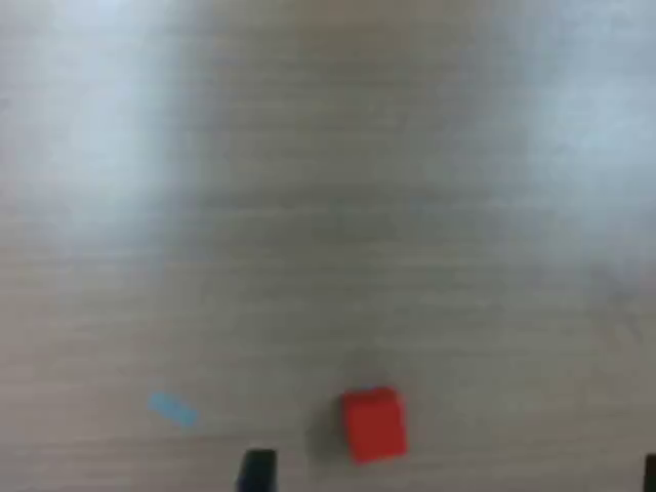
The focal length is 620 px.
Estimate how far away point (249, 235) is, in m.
0.30
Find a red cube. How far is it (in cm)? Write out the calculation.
Pixel: (374, 422)
Edges: (369, 388), (379, 460)
Size in pixels = sqrt((379 - 369)^2 + (460 - 388)^2) = 73 px
True size ≈ 3.4 cm
Distance = focal length * true size / size in pixels = 620 * 3.4 / 73 = 28.9 cm
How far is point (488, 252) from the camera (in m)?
0.31
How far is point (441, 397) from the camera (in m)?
0.31
